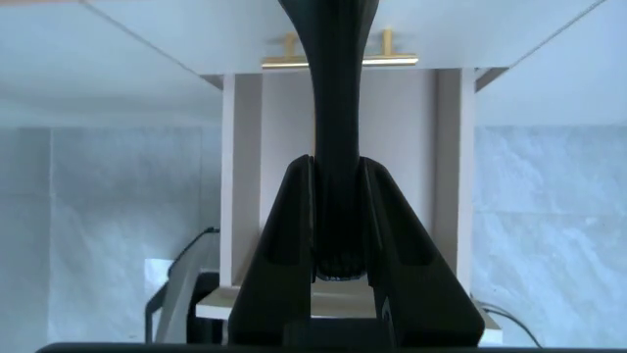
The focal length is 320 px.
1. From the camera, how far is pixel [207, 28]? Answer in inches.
11.6 inches
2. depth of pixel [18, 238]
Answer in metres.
1.003 metres
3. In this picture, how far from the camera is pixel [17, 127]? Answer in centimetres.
94.0 centimetres
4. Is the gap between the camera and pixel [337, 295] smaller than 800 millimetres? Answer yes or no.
yes
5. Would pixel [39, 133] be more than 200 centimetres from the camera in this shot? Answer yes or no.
no
